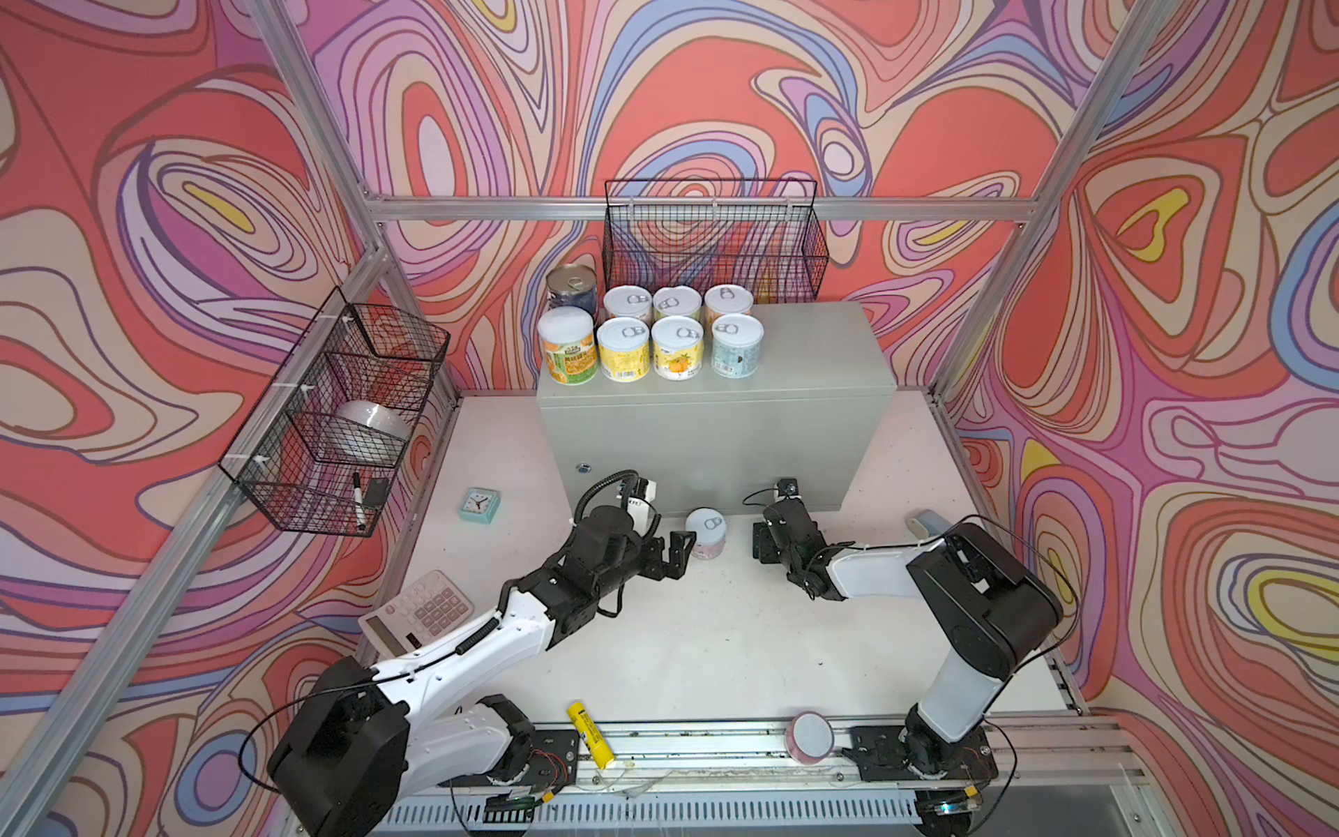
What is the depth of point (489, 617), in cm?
53.5
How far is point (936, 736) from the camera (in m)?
0.64
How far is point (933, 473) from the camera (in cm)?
109.3
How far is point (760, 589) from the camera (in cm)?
92.6
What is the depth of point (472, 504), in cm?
100.4
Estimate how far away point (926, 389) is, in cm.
129.3
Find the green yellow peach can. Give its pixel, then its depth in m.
(571, 367), 0.728 m
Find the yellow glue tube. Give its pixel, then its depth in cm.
(586, 725), 75.8 cm
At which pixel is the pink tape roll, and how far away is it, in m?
(810, 738), 0.726 m
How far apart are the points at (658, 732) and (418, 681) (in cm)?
45.5
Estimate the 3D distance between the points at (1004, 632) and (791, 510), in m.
0.33
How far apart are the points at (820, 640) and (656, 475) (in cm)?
42.3
